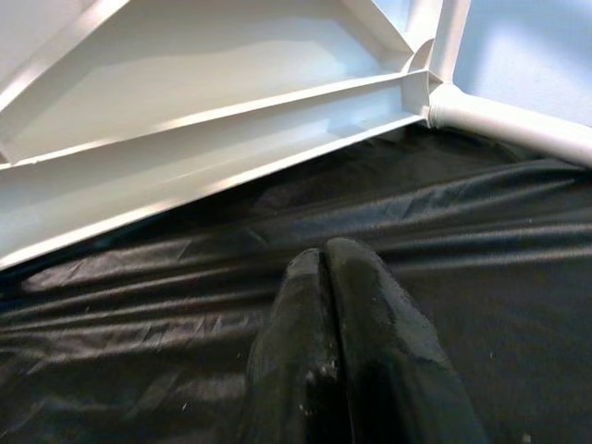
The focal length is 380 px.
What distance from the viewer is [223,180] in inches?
10.50

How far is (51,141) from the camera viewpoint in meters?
0.193

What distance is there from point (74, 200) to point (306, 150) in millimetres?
180

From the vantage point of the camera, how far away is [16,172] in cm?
18.5

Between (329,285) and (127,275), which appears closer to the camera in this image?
(329,285)

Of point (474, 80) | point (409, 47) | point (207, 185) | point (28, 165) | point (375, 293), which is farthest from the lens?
point (474, 80)

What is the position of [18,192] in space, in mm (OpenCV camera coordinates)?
(-142, -13, 192)

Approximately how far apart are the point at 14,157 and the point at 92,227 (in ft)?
0.185

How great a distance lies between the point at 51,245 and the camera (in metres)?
0.211

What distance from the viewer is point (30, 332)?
0.186 m

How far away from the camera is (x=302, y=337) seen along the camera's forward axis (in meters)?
0.061

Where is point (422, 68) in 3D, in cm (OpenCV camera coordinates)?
(13.0, -15.4, 38.6)

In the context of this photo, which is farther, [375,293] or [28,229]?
[28,229]

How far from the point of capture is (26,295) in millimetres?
202

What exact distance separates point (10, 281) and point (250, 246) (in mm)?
138

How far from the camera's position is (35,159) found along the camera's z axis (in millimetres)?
182

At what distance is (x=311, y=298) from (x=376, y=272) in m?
0.014

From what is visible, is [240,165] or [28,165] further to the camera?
[240,165]

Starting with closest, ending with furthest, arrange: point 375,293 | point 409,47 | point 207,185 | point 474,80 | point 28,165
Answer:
1. point 375,293
2. point 28,165
3. point 207,185
4. point 409,47
5. point 474,80

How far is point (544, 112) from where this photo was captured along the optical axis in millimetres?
517

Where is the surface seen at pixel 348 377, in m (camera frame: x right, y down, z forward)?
(0.008, 0.026, 0.060)

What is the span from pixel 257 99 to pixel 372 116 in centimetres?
15.1
